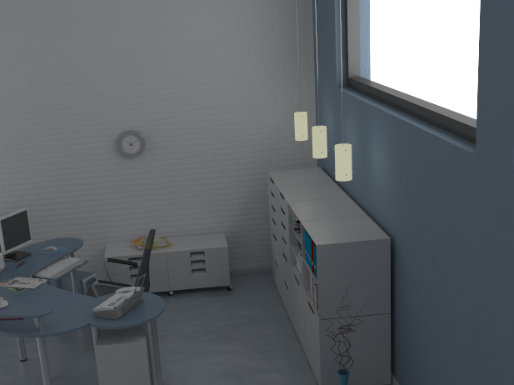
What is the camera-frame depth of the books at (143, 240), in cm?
751.8
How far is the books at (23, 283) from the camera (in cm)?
601.2
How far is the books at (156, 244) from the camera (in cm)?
751.5
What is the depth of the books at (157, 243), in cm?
752.9
